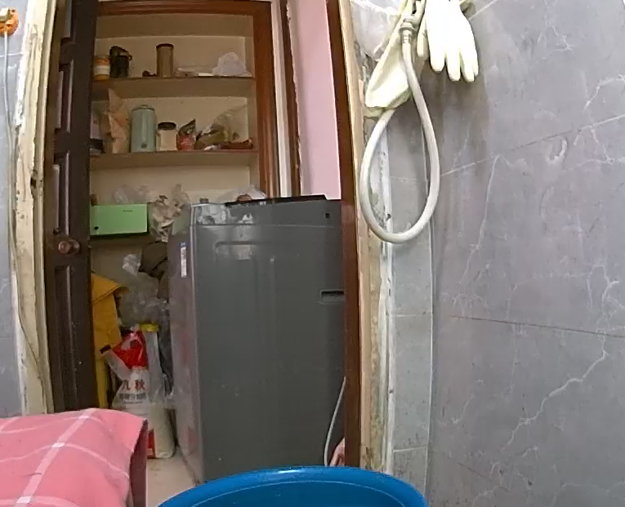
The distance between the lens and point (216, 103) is 2.36 metres.
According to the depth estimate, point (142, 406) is 1.70 metres from the camera.
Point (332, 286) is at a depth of 1.44 metres.
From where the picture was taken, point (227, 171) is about 2.34 metres away.
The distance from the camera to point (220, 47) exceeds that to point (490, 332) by 1.53 metres.
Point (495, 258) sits 0.86 metres from the camera.
